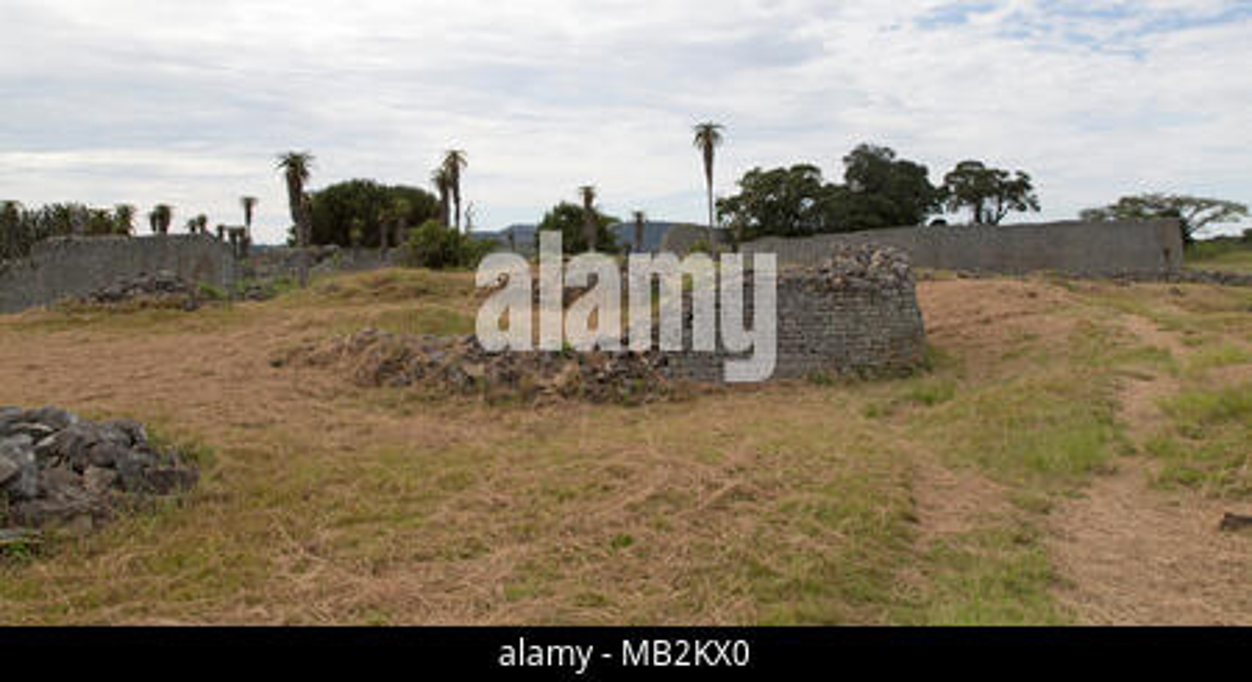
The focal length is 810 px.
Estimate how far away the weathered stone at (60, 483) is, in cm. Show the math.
Endpoints: (40, 483), (80, 483)
Actual span ≈ 24.5 cm
Span in the image = 80 − 40 = 40 px
Distance = focal length × actual span / span in the image = 810 × 24.5 / 40 = 496.1 cm
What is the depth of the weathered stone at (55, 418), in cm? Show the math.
Endpoints: (29, 412), (78, 422)
Actual span ≈ 33.9 cm
Span in the image = √((78 − 29)² + (422 − 412)²) = 50 px
Distance = focal length × actual span / span in the image = 810 × 33.9 / 50 = 549.2 cm
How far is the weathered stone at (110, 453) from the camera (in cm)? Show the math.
Endpoints: (84, 452), (127, 456)
Actual span ≈ 27.8 cm
Span in the image = √((127 − 84)² + (456 − 452)²) = 43 px
Distance = focal length × actual span / span in the image = 810 × 27.8 / 43 = 523.7 cm
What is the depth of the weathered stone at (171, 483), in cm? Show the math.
Endpoints: (145, 479), (199, 479)
Actual span ≈ 35.9 cm
Span in the image = 199 − 145 = 54 px
Distance = focal length × actual span / span in the image = 810 × 35.9 / 54 = 538.5 cm
